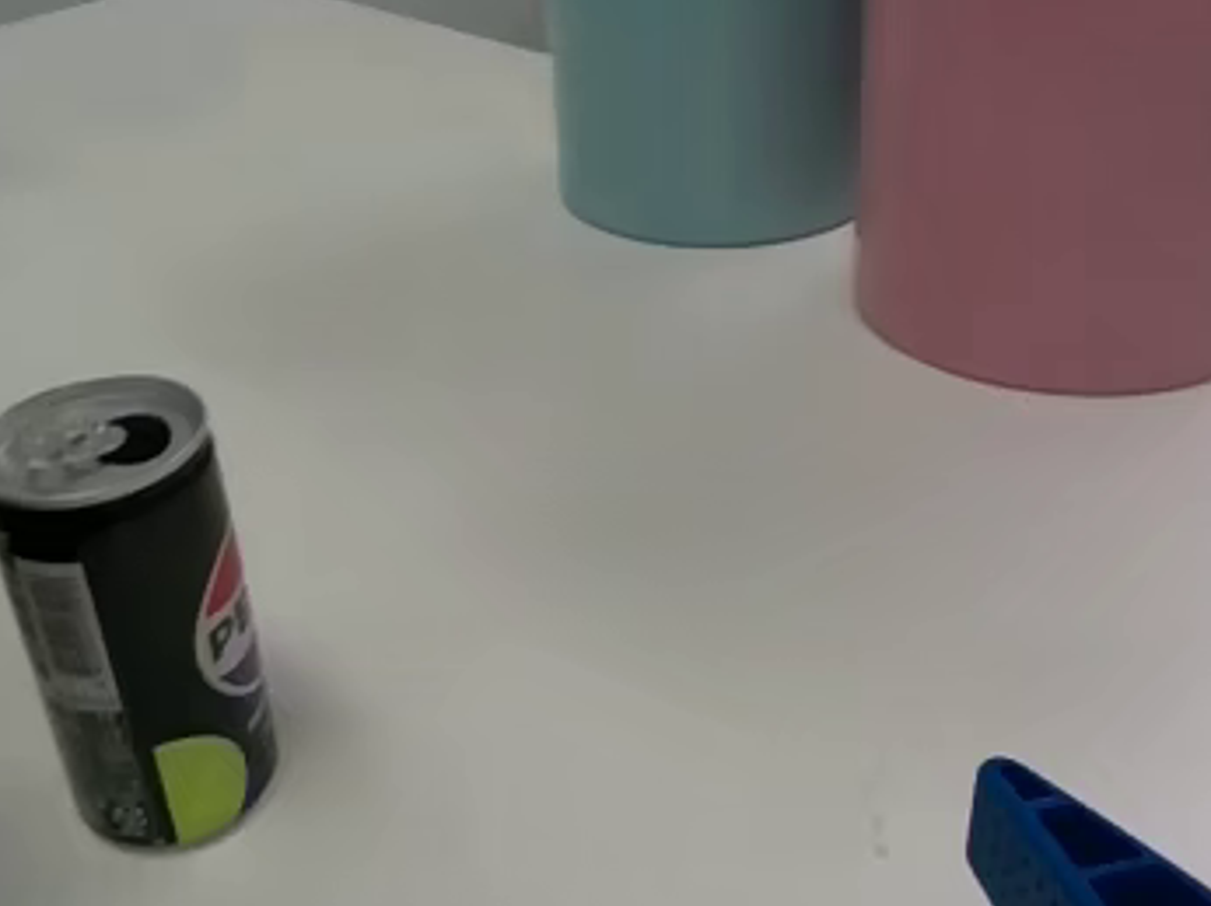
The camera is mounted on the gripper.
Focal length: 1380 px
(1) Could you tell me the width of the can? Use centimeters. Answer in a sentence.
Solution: In reality, the can is 5.1 centimetres wide.
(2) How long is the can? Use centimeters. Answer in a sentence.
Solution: At full length, the can measures close to 11.4 centimetres.
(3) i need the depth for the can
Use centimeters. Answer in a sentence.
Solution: The z-distance from the camera to the can is 29.4 centimetres.
